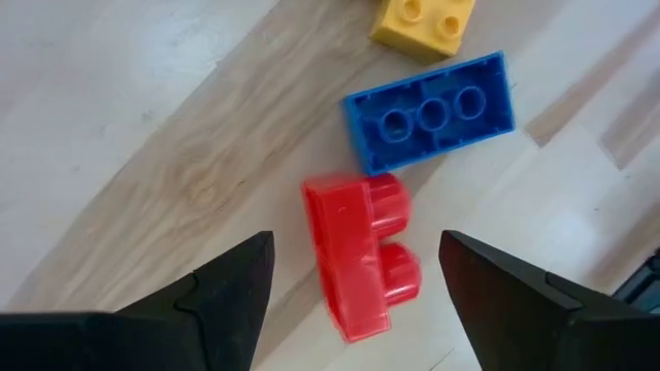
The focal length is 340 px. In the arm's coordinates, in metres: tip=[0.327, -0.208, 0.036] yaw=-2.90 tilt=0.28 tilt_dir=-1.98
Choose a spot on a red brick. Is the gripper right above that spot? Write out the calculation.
Red brick: at (363, 253)
Spot straight below the gripper: (352, 235)
Offset right in the image: about 0.004 m
Offset up in the image: about -0.007 m
Image right, in the arm's axes = (cos(yaw), sin(yaw)) = (cos(-2.90), sin(-2.90)) = (-0.971, -0.239)
Image up, in the arm's axes = (-sin(yaw), cos(yaw)) = (0.239, -0.971)
Move = offset right * image right + offset up * image up = 0.004 * (-0.971, -0.239) + (-0.007) * (0.239, -0.971) = (-0.006, 0.006) m
New position = tip + move = (0.327, -0.208) + (-0.006, 0.006) = (0.321, -0.202) m
Length of the move = sqrt((-0.006)^2 + 0.006^2) = 0.008 m
Lined up (within 0.02 m)? 0.008 < 0.02, so yes
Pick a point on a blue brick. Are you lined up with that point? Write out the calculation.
Blue brick: at (433, 108)
Spot straight below the gripper: (352, 235)
Offset right in the image: about 0.035 m
Offset up in the image: about 0.047 m
Image right, in the arm's axes = (cos(yaw), sin(yaw)) = (cos(-2.90), sin(-2.90)) = (-0.971, -0.239)
Image up, in the arm's axes = (-sin(yaw), cos(yaw)) = (0.239, -0.971)
Move = offset right * image right + offset up * image up = 0.035 * (-0.971, -0.239) + 0.047 * (0.239, -0.971) = (-0.023, -0.054) m
New position = tip + move = (0.327, -0.208) + (-0.023, -0.054) = (0.304, -0.262) m
Length of the move = sqrt((-0.023)^2 + (-0.054)^2) = 0.059 m
Lined up (within 0.02 m)? 0.059 >= 0.02, so no
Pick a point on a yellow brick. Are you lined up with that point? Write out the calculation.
Yellow brick: at (423, 24)
Spot straight below the gripper: (352, 235)
Offset right in the image: about 0.027 m
Offset up in the image: about 0.078 m
Image right, in the arm's axes = (cos(yaw), sin(yaw)) = (cos(-2.90), sin(-2.90)) = (-0.971, -0.239)
Image up, in the arm's axes = (-sin(yaw), cos(yaw)) = (0.239, -0.971)
Move = offset right * image right + offset up * image up = 0.027 * (-0.971, -0.239) + 0.078 * (0.239, -0.971) = (-0.008, -0.082) m
New position = tip + move = (0.327, -0.208) + (-0.008, -0.082) = (0.319, -0.290) m
Length of the move = sqrt((-0.008)^2 + (-0.082)^2) = 0.082 m
Lined up (within 0.02 m)? 0.082 >= 0.02, so no
